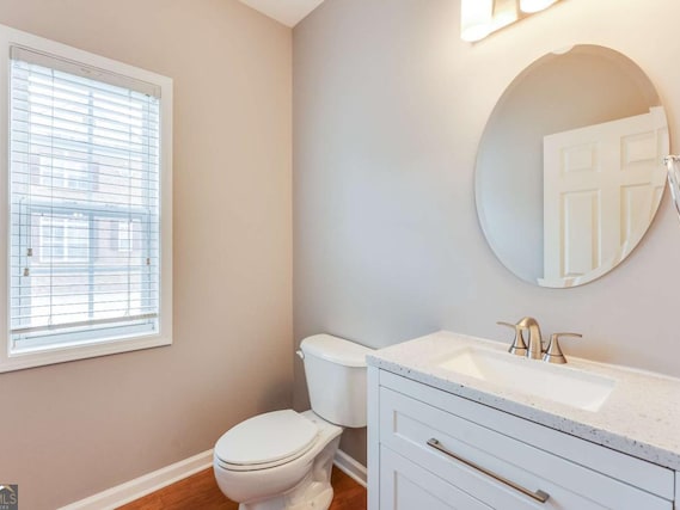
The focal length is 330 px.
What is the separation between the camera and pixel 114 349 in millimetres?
1517

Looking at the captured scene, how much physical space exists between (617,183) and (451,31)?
33.6 inches

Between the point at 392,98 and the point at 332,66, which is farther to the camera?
the point at 332,66

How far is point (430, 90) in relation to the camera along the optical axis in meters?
1.43

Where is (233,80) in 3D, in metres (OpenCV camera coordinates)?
(-0.63, -1.02, 1.91)

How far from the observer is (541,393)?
1.04 metres

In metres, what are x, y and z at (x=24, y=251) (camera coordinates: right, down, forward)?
(-1.30, -0.01, 1.30)

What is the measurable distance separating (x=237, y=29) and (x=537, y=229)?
6.31 ft

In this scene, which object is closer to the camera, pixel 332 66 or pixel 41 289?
pixel 41 289

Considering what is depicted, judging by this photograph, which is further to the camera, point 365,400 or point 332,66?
point 332,66

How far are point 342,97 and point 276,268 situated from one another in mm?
1085

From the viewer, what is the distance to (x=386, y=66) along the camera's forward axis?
161cm

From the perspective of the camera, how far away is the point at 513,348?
44.1 inches

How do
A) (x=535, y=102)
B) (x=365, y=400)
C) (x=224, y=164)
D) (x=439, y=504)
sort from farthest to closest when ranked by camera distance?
(x=224, y=164)
(x=365, y=400)
(x=535, y=102)
(x=439, y=504)

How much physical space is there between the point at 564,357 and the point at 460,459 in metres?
0.46

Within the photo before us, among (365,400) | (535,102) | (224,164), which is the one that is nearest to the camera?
(535,102)

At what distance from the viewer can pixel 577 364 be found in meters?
1.04

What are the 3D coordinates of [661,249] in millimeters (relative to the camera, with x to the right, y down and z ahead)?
(863, -16, 946)

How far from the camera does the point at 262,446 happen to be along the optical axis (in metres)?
1.35

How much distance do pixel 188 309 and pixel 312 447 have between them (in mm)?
941

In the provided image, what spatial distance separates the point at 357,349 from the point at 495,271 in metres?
0.76

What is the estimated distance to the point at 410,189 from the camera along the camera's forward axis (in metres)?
1.52

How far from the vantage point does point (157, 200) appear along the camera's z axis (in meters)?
1.65
